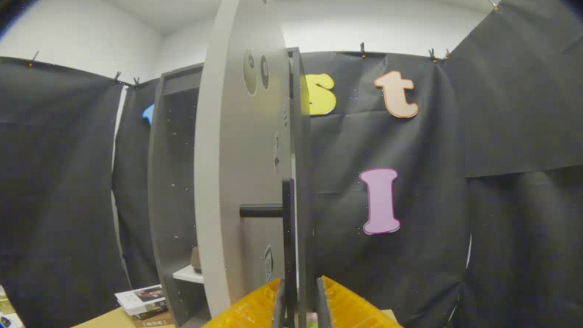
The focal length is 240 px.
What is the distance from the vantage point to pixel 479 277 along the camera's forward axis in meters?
0.58

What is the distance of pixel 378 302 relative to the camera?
770 millimetres

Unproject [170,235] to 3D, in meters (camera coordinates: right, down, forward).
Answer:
(-0.356, 0.231, 0.594)

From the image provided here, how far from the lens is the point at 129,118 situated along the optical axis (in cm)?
111.2

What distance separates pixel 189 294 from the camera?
586mm

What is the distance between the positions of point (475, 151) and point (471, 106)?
21.4 cm

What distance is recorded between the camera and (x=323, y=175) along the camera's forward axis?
896mm

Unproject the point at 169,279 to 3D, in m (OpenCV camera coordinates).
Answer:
(-0.352, 0.361, 0.523)

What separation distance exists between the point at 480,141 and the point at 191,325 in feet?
4.11

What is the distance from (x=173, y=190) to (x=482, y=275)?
1167mm

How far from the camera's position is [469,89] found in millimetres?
711

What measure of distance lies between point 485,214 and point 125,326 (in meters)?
1.48

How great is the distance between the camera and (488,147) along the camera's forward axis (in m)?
0.66

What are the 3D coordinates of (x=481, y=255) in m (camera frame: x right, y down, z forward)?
(0.733, 0.377, 0.611)

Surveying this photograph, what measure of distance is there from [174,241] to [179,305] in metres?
0.24

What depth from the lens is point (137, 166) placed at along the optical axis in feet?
3.46

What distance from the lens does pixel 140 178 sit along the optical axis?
1.04m

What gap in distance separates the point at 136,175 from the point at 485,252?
5.427 ft
